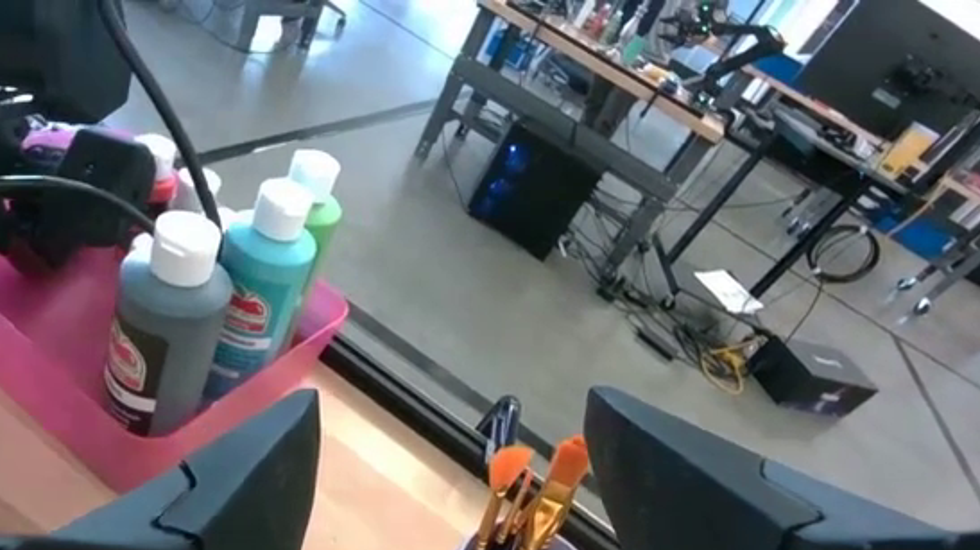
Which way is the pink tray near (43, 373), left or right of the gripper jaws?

left

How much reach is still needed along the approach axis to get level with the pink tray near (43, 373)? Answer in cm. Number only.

16.8

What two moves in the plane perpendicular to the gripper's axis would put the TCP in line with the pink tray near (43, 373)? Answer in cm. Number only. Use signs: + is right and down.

[-19.8, 7.5]

